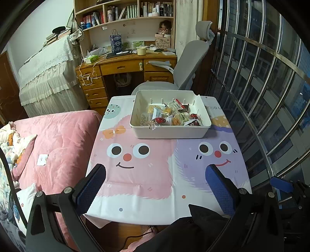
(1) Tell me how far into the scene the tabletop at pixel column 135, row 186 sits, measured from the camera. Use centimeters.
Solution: approx. 37.9 centimeters
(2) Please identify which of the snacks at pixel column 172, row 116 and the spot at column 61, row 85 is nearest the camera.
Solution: the snacks at pixel column 172, row 116
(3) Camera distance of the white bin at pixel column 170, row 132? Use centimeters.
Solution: approx. 45.6 centimeters
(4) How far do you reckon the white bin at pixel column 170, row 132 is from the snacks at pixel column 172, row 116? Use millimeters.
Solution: approx. 79 millimeters
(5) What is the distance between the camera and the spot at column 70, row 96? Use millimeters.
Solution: approx. 1236 millimeters
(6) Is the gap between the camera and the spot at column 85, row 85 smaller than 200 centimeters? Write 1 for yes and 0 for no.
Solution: 1
